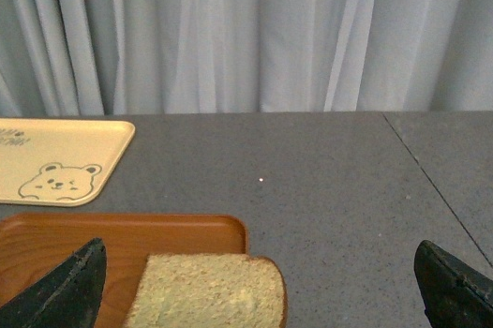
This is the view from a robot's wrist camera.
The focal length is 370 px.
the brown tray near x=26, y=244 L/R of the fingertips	Left.
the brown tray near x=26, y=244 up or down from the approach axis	Down.
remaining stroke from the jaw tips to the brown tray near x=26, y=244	25.2 cm.
